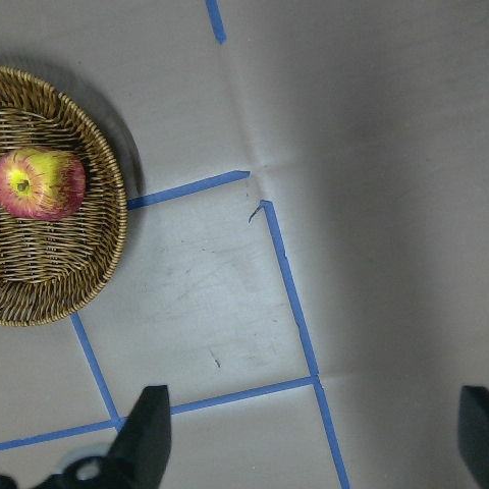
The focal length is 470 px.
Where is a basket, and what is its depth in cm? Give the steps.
Location: (33, 272)
Edge pixels: (32, 75), (32, 324)
Apparent span = 324 - 75 = 249 px
Real span ≈ 23.8 cm
Distance = focal length × real span / apparent span = 470 × 23.8 / 249 = 44.9 cm
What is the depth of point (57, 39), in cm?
43.9
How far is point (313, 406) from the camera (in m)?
0.526
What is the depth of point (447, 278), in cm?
48.0
